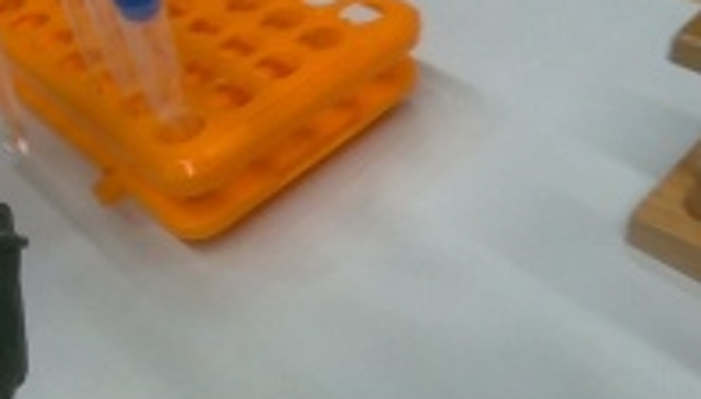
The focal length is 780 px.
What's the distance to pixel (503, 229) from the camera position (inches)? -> Approximately 11.0 inches.
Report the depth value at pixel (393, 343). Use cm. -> Pixel (393, 343) sits about 25.0 centimeters away.
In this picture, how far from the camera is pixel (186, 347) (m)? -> 0.257 meters, roughly.
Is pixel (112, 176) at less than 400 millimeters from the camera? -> yes
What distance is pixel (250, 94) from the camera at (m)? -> 0.273 meters from the camera.
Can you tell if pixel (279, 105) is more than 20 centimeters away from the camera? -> yes
